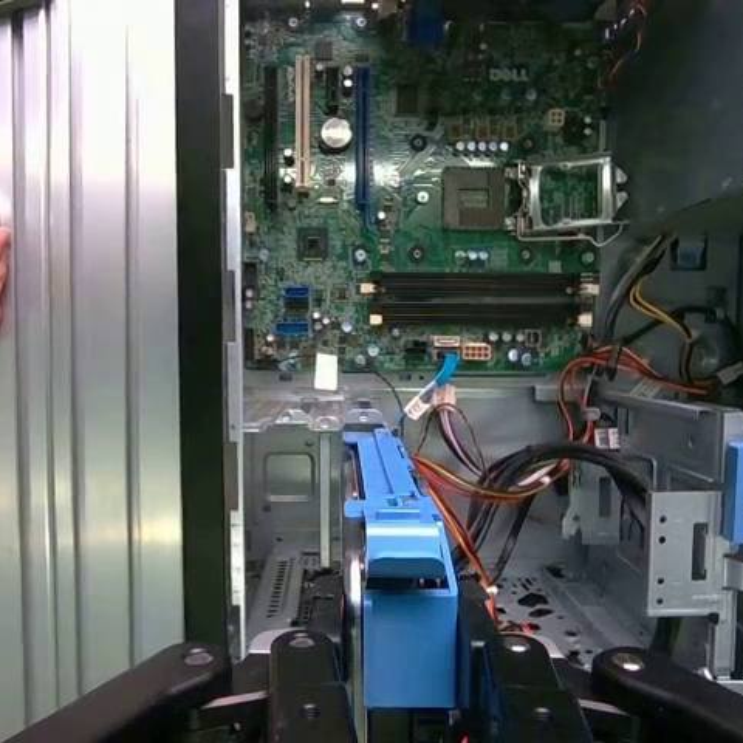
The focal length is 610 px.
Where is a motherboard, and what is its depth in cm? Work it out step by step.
Location: (426, 174)
Edges: (427, 33), (427, 369)
Size in pixels = 369 - 33 = 336 px
Actual size ≈ 22.9 cm
Depth = focal length * actual size / size in pixels = 610 * 22.9 / 336 = 41.6 cm
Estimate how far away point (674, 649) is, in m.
0.32
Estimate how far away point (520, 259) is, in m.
0.43
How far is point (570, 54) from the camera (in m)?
0.41
